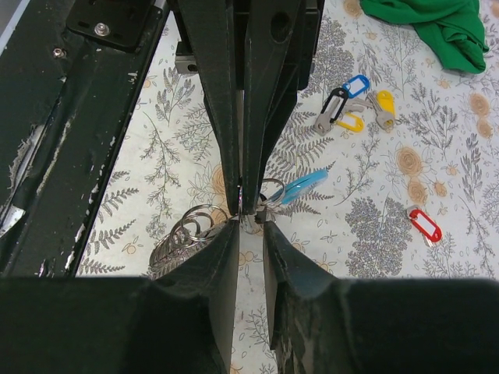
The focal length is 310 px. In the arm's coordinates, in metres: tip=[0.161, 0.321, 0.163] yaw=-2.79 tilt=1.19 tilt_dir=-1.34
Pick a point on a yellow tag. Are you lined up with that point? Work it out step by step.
Yellow tag: at (385, 99)
Where the gripper would land, going straight down: (209, 256)
Offset right in the image ≈ 0.226 m
Offset up in the image ≈ 0.210 m
Image right, in the arm's axes = (cos(yaw), sin(yaw)) = (cos(-2.79), sin(-2.79)) = (-0.939, -0.344)
Image up, in the arm's axes = (-sin(yaw), cos(yaw)) = (0.344, -0.939)
Move = offset right × image right + offset up × image up = 0.226 × (-0.939, -0.344) + 0.210 × (0.344, -0.939) = (-0.140, -0.275) m
Target = tip + move = (0.161, 0.321) + (-0.140, -0.275) = (0.021, 0.046) m
Length of the move = √((-0.140)² + (-0.275)²) = 0.309 m
Lined up (within 0.02 m)? 0.309 ≥ 0.02, so no
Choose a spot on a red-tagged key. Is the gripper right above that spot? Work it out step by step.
Red-tagged key: at (418, 217)
Where the gripper would land, going straight down: (209, 256)
Offset right in the image ≈ 0.250 m
Offset up in the image ≈ 0.050 m
Image right, in the arm's axes = (cos(yaw), sin(yaw)) = (cos(-2.79), sin(-2.79)) = (-0.939, -0.344)
Image up, in the arm's axes = (-sin(yaw), cos(yaw)) = (0.344, -0.939)
Move = offset right × image right + offset up × image up = 0.250 × (-0.939, -0.344) + 0.050 × (0.344, -0.939) = (-0.218, -0.133) m
Target = tip + move = (0.161, 0.321) + (-0.218, -0.133) = (-0.057, 0.188) m
Length of the move = √((-0.218)² + (-0.133)²) = 0.255 m
Lined up (within 0.02 m)? 0.255 ≥ 0.02, so no
